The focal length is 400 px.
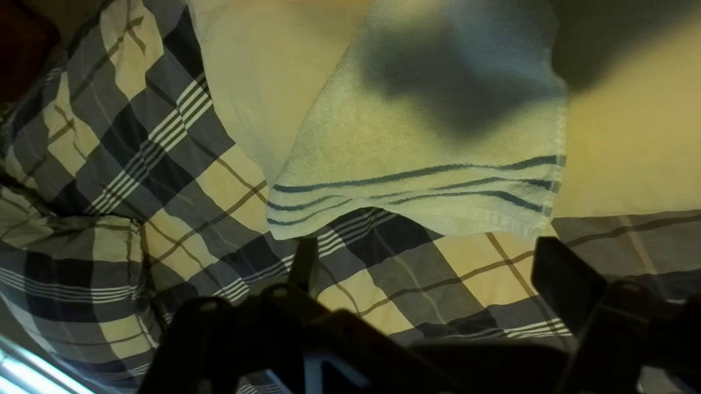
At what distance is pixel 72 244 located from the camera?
83.6 centimetres

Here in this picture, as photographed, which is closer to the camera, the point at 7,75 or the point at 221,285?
the point at 221,285

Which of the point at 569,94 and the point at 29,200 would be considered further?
the point at 29,200

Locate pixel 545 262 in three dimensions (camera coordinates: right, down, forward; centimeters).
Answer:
(7.3, 2.4, 15.2)

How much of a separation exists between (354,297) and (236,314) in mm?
649

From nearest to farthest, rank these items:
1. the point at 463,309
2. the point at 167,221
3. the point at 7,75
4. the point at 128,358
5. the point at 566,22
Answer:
the point at 566,22, the point at 463,309, the point at 167,221, the point at 128,358, the point at 7,75

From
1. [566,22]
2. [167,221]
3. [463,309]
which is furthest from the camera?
[167,221]

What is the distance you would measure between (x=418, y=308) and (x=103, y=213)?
67.5cm

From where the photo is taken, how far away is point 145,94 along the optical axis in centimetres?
62.3

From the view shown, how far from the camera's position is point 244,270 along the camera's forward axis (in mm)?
818

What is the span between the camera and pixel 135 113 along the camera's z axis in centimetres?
65.5

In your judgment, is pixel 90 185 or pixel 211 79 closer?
pixel 211 79

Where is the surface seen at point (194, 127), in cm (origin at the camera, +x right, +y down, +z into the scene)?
(-23.7, -10.9, 60.2)

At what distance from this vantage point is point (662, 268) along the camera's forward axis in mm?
491

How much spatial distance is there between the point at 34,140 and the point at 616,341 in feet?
3.521

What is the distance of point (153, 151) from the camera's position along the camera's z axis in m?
0.681

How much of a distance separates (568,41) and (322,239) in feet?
1.532

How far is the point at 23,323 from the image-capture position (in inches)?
37.48

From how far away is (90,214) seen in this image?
2.829 ft

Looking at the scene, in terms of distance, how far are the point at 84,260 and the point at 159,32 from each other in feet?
1.753

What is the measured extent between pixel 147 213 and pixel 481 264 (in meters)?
0.640

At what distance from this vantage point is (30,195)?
900mm

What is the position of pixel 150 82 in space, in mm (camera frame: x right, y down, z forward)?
(-305, -178, 606)
